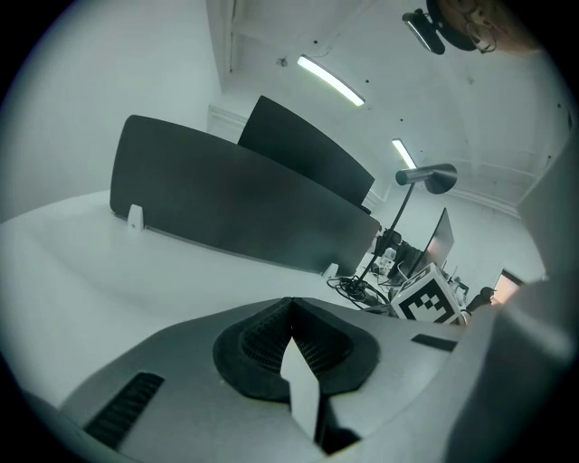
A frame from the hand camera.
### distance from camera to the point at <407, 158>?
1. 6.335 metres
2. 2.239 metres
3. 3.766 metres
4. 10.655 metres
2

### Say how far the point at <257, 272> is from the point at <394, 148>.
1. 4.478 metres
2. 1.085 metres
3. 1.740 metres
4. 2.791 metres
1

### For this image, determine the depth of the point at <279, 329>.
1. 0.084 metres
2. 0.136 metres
1

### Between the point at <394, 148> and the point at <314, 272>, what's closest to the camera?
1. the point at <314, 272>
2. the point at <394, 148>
1

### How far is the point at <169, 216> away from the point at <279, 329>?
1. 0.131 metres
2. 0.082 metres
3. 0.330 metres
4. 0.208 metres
3

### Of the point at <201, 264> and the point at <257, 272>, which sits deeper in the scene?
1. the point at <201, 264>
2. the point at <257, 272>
2

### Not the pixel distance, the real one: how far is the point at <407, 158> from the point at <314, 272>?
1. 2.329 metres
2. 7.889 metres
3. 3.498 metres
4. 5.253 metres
3

